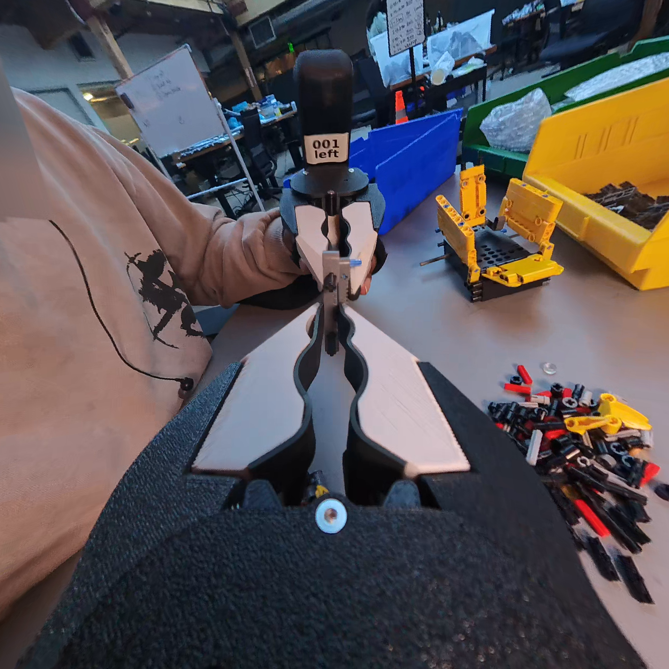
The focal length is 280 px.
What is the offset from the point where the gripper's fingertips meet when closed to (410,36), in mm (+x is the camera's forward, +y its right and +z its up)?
(1507, 450, 1749)

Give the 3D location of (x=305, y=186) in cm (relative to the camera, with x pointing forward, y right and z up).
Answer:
(25.2, -2.6, 13.3)

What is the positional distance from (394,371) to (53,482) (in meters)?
0.25

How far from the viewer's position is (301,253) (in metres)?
0.22

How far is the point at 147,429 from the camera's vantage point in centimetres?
25.1

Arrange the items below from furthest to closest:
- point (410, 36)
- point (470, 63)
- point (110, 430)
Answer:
point (470, 63), point (410, 36), point (110, 430)

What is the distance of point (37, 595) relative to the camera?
0.20 m

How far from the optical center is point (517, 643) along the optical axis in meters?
0.04

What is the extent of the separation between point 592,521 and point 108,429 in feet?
1.05

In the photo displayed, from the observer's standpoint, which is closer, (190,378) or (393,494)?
(393,494)

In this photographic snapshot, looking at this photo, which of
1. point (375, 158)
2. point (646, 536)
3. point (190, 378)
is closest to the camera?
point (646, 536)

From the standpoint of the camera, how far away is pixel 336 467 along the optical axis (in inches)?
7.94

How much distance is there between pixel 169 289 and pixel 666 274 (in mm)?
466

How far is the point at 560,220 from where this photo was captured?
28.5 cm

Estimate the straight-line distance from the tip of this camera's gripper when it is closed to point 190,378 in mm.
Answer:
217

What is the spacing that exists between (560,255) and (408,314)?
169 millimetres

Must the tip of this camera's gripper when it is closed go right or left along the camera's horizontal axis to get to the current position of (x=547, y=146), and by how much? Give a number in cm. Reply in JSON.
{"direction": "right", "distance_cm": 24.5}

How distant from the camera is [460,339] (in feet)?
0.83

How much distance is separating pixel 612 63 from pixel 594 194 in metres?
0.37

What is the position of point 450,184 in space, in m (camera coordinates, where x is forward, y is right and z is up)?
(0.531, 0.218, 0.283)

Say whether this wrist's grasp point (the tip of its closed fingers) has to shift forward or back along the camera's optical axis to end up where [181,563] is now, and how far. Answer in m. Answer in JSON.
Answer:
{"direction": "back", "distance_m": 0.107}

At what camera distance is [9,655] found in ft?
0.58

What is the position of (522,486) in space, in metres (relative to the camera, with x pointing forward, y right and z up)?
(0.060, 0.040, -0.033)

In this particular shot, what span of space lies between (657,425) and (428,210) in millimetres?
409

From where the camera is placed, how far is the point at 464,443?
6.9 cm

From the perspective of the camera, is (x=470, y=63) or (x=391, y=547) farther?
(x=470, y=63)
